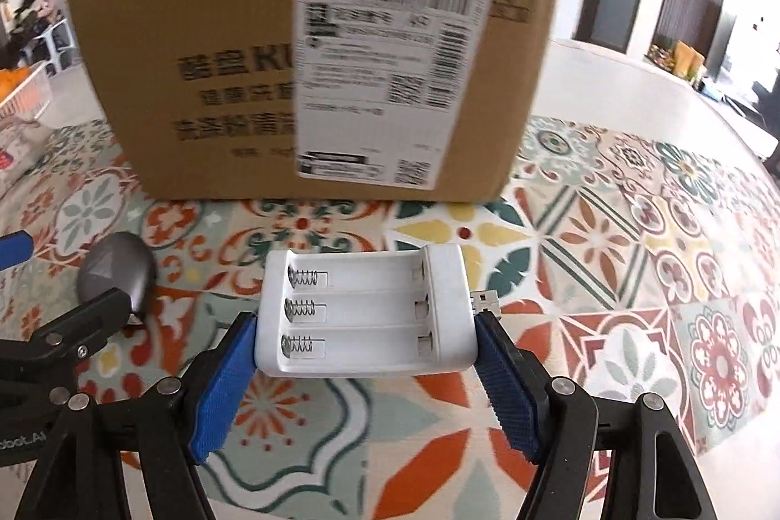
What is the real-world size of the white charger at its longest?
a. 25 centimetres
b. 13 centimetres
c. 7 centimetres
c

